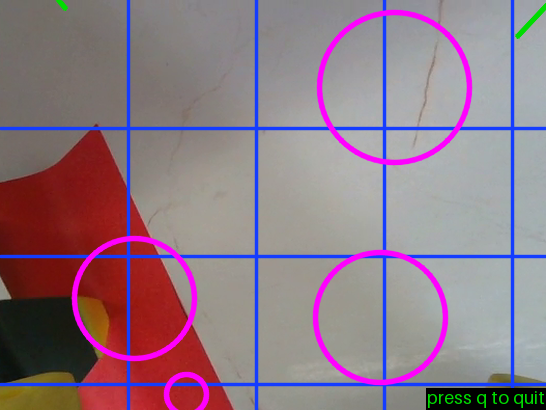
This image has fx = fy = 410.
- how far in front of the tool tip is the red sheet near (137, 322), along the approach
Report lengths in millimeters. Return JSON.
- {"answer_mm": 121}
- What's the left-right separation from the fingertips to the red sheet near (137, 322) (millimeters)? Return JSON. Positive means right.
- {"right_mm": -82}
